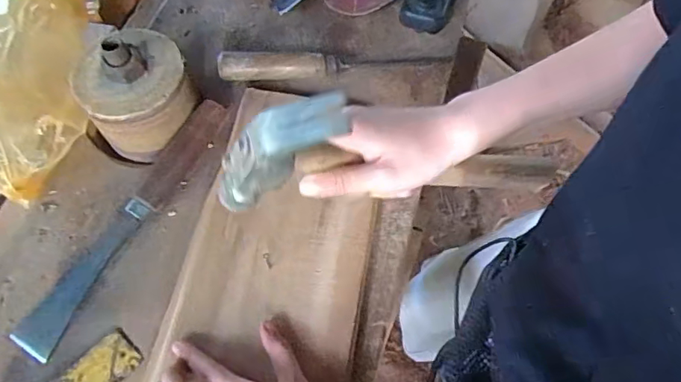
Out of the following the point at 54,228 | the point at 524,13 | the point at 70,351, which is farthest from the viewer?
the point at 524,13

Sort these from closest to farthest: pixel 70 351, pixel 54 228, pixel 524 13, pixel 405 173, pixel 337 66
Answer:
pixel 405 173 < pixel 70 351 < pixel 54 228 < pixel 337 66 < pixel 524 13

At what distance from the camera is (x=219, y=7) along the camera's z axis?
0.597m

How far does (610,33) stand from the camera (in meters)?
0.347

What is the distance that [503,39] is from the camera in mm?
1435

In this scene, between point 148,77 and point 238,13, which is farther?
point 238,13

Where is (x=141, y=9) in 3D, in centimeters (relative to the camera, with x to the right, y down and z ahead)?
(-23.3, -21.2, 60.9)

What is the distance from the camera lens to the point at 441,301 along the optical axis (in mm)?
634

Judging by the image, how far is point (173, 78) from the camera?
1.526 ft

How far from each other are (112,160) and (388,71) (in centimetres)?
29.5

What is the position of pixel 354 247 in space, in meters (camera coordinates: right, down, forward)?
(0.012, 0.050, 0.458)

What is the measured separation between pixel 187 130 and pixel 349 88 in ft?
0.565

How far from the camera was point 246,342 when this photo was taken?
1.366 ft

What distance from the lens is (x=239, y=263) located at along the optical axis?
44.0 centimetres

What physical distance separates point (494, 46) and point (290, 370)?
1256 millimetres

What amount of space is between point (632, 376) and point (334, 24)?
468 mm

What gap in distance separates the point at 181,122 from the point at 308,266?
0.594ft

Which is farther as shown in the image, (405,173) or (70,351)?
(70,351)

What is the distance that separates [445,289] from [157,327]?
1.134ft

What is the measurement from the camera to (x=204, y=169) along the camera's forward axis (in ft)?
1.647

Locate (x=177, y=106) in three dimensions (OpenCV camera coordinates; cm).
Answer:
(-14.7, -7.7, 47.1)

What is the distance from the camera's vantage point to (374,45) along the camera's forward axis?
1.879ft

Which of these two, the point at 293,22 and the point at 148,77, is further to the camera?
the point at 293,22
